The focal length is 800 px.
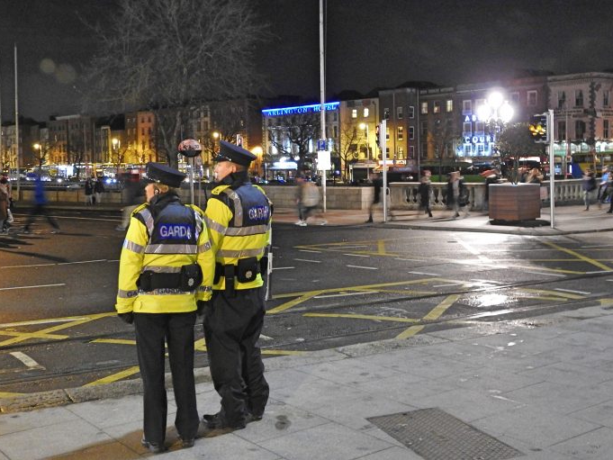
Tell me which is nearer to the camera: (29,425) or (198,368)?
(29,425)

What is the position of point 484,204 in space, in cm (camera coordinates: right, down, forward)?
(714, -101, 3217)

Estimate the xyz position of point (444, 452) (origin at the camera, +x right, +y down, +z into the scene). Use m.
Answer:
(0.83, 1.34, 4.84)

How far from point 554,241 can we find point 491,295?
31.1 feet

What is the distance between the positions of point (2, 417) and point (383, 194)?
897 inches

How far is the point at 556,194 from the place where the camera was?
3740 cm

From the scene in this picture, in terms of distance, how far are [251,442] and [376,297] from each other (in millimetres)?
6648

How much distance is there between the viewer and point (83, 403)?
5.93 meters

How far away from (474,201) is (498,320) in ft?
77.7

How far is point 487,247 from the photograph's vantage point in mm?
19004

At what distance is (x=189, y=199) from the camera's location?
134 feet

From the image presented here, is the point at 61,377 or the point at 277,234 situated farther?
the point at 277,234

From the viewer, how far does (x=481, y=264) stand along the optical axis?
15.6m

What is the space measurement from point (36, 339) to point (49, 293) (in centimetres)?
371

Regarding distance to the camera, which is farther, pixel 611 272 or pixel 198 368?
pixel 611 272

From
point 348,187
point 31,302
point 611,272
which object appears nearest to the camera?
point 31,302

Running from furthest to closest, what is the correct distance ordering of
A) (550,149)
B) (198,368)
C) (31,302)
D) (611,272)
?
1. (550,149)
2. (611,272)
3. (31,302)
4. (198,368)

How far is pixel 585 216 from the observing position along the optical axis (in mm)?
28769

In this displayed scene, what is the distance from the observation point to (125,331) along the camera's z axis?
364 inches

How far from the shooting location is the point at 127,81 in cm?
3630

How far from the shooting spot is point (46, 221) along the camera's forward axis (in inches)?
1266

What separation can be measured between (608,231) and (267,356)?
18.1 m

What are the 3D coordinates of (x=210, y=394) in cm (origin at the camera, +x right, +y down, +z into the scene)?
(-74, 126, 617)
